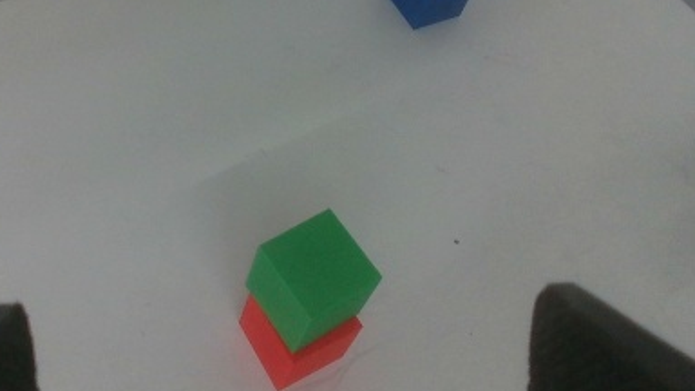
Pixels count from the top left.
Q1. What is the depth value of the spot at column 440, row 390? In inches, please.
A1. Roughly 21.2 in.

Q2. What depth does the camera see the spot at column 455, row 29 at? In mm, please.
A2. Roughly 727 mm.

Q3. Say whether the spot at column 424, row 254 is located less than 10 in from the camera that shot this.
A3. No.

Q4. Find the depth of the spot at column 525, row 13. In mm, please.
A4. Roughly 755 mm.

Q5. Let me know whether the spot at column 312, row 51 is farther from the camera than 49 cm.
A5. Yes.

